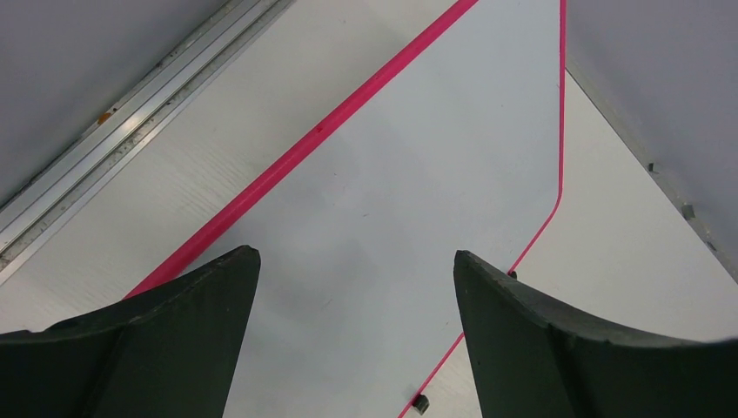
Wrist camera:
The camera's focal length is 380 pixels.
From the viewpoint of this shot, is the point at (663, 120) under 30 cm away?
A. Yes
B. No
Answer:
B. No
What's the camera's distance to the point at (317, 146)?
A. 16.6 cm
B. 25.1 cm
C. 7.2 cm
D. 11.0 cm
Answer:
A. 16.6 cm
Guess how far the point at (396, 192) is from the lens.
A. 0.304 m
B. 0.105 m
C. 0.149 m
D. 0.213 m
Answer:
D. 0.213 m
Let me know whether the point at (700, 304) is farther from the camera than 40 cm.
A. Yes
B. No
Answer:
A. Yes
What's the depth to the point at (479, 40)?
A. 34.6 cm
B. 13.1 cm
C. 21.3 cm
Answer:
C. 21.3 cm
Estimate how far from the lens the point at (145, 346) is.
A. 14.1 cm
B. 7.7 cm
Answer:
B. 7.7 cm
